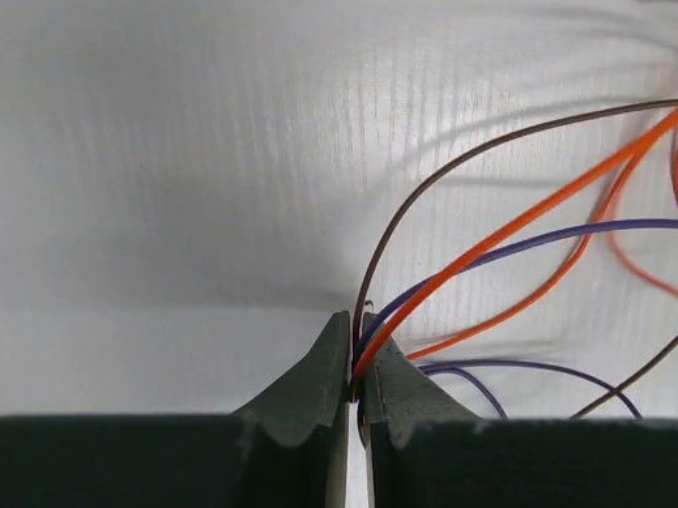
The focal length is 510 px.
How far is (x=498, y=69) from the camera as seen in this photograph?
14.4cm

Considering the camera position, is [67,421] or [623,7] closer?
[67,421]

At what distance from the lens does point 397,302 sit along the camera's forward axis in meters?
0.154

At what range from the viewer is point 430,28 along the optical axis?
13.9 centimetres

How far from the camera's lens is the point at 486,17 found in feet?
0.460

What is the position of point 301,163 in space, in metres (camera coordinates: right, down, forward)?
(-0.010, -0.025, 0.145)

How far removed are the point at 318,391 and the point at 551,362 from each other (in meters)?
0.114

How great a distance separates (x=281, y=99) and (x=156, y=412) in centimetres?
10.1

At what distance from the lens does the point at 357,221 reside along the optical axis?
0.495 ft

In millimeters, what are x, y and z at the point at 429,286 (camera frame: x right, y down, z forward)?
(27, 10, 152)

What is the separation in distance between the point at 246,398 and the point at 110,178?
7.6cm

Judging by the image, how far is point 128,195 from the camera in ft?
0.465

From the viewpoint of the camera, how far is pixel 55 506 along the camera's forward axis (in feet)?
0.099

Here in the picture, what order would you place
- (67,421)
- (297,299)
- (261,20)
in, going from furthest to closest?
1. (297,299)
2. (261,20)
3. (67,421)

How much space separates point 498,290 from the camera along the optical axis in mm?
162

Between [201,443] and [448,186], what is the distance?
0.426 feet

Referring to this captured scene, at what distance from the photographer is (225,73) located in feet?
0.448

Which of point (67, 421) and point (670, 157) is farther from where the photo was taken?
point (670, 157)

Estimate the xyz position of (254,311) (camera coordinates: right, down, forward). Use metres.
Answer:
(-0.025, 0.017, 0.154)

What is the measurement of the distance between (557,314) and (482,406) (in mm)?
40

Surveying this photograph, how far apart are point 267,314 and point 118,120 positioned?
0.067 meters

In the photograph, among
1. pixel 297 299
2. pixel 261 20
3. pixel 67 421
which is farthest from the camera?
pixel 297 299

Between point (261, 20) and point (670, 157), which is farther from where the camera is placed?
point (670, 157)
